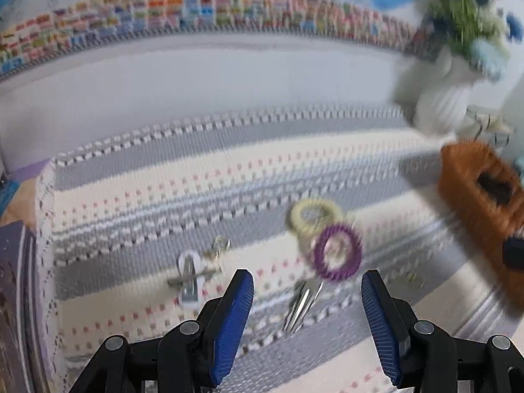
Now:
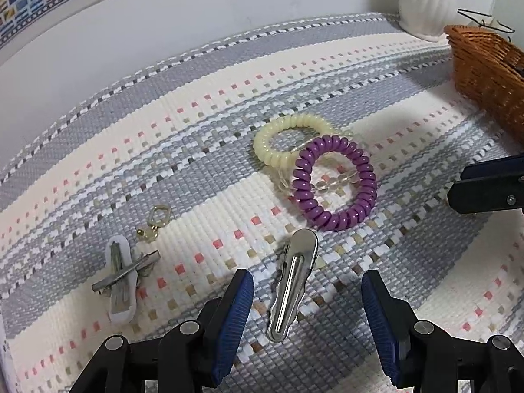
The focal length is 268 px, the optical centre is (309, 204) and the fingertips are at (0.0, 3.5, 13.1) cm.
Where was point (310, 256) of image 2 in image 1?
[315, 292]
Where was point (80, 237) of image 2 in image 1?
[152, 241]
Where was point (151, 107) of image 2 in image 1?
[216, 156]
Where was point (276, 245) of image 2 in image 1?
[295, 282]
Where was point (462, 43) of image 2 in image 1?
[450, 162]
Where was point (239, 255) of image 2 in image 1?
[272, 283]
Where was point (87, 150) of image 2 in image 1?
[159, 172]
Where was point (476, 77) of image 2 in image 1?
[455, 186]
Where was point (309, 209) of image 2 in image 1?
[318, 264]
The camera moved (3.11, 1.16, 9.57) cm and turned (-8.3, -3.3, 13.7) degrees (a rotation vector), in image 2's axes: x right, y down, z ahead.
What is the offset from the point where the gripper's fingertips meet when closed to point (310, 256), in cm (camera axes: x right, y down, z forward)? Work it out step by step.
In image 1: (315, 292)
Lens distortion: small
With the camera's turn undone = (315, 292) rotated by (8.3, 3.3, -13.7) degrees = (345, 246)
Disparity in x = 345 - 310 = 35 px
Pixels from centre = 345 - 309 = 36 px
Depth = (focal length × move right - pixels from centre × move ahead) / disparity = (268 × 3.11 - 36 × 9.57) / 35 = (833.48 - 344.52) / 35 = 488.96 / 35 = 14.0 cm
Right of the camera = (x - centre x) × depth / focal length = (310 - 309) × 14.0 / 268 = 0.1 cm
Down from the camera = (y - centre y) × depth / focal length = (256 - 204) × 14.0 / 268 = 2.7 cm
Offset = (right, down, depth) - fingertips = (0.1, 2.7, 14.0) - (0.0, 3.5, 13.1) = (0.1, -0.8, 0.9) cm
Between the fingers? maybe
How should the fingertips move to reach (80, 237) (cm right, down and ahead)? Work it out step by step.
In image 1: (152, 241)
Lens distortion: too large to triangulate
Depth by eye ≈ 12.9 cm
Right of the camera ≈ -15.3 cm
Down from the camera ≈ 2.2 cm
Offset = (right, down, depth) - fingertips = (-15.3, 2.2, 12.9) - (0.0, 3.5, 13.1) = (-15.3, -1.3, -0.2) cm
Between the fingers? no
